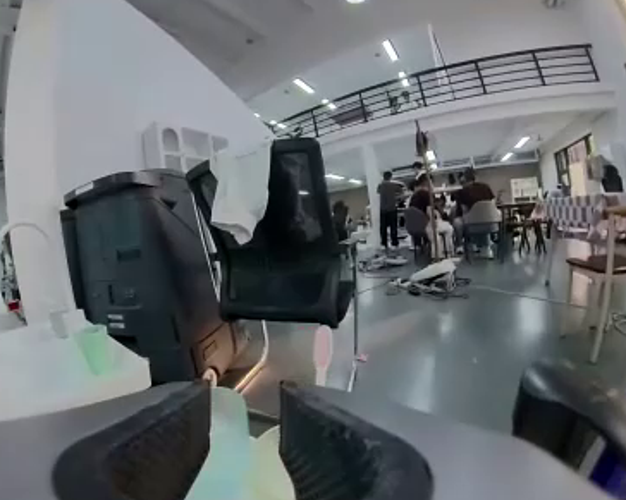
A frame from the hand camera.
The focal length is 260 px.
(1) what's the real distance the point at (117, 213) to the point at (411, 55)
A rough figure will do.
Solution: 6.9m.
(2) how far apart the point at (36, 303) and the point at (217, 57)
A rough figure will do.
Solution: 6.9m.
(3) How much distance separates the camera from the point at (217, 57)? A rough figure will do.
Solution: 5.3m.
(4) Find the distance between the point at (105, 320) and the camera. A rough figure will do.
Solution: 0.9m.
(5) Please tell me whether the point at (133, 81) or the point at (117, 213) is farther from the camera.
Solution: The point at (133, 81).
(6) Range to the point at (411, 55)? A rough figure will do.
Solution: 5.3m.
